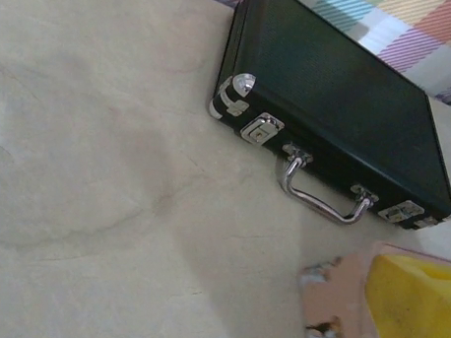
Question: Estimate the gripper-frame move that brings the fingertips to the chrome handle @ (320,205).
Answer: right: 15.8cm; down: 17.3cm; forward: 25.8cm

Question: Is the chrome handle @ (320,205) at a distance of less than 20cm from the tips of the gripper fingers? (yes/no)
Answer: no

